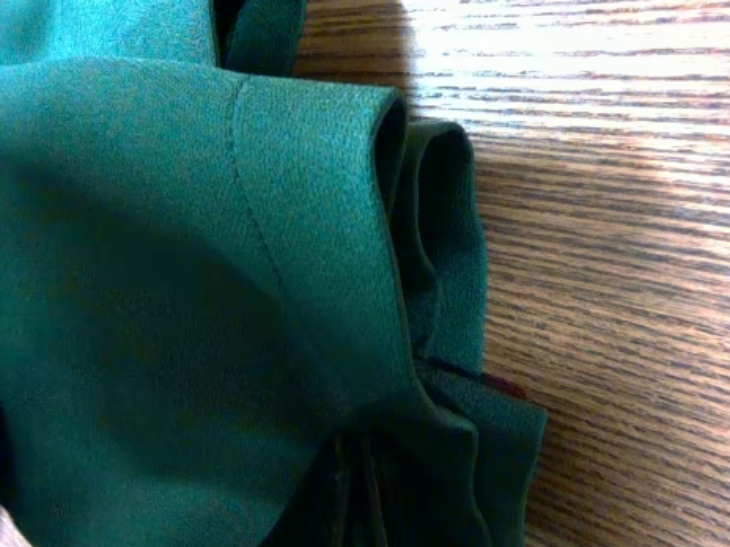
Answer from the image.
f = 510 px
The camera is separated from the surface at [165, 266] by 9 cm.
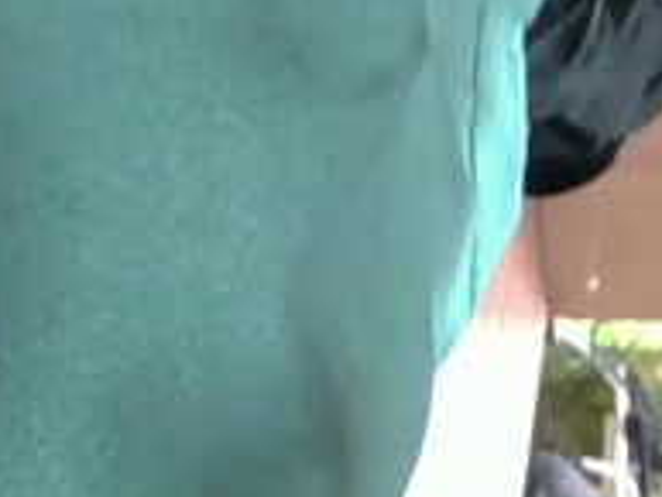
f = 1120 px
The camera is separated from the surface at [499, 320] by 69 cm.
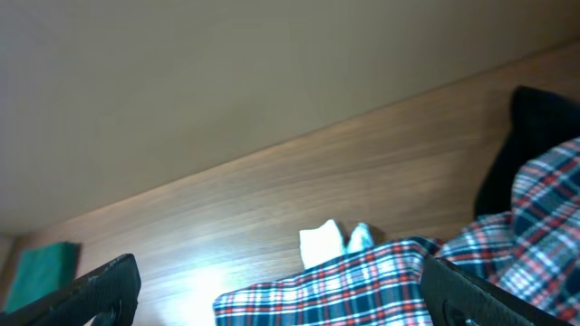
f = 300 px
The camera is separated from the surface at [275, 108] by 55 cm.
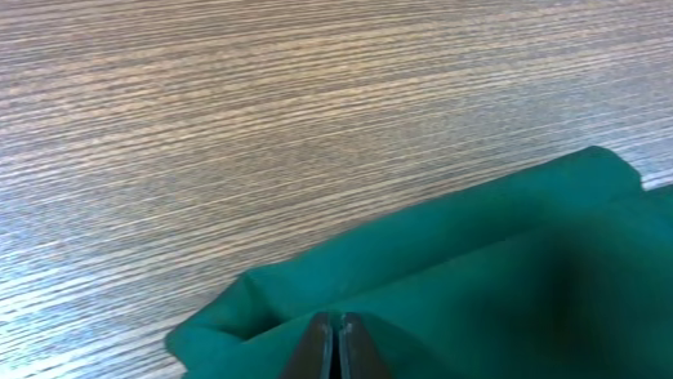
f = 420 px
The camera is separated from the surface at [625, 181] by 16 cm.
